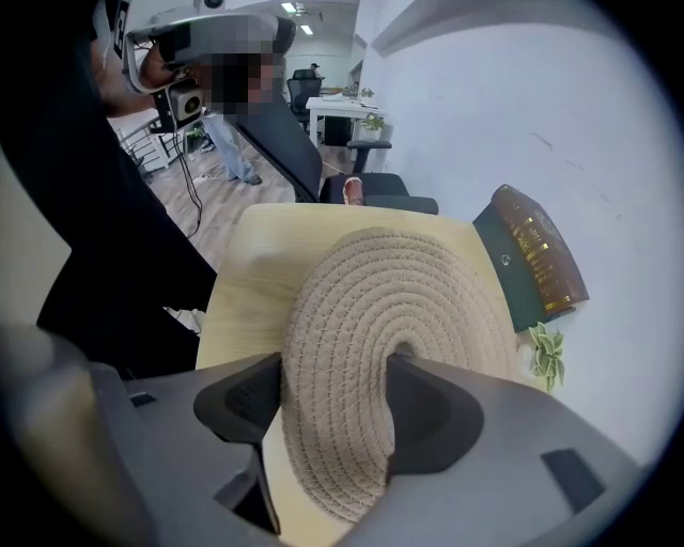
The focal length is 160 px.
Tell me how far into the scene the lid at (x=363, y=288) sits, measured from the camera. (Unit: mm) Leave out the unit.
99
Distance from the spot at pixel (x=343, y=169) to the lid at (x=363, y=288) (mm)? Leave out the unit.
1908
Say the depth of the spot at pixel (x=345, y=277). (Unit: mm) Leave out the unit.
100
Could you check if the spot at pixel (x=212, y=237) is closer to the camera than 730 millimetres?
No.
